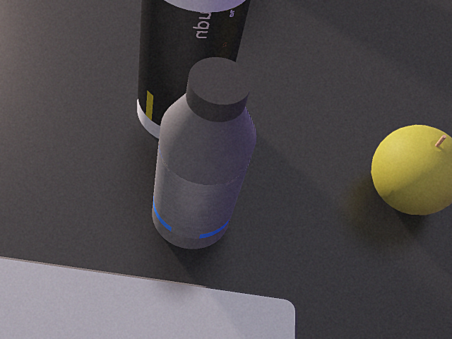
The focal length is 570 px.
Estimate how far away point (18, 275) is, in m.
0.323
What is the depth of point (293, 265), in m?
0.367
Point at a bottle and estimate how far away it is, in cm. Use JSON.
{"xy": [203, 155], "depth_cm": 28.3}
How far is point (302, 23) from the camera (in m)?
0.499
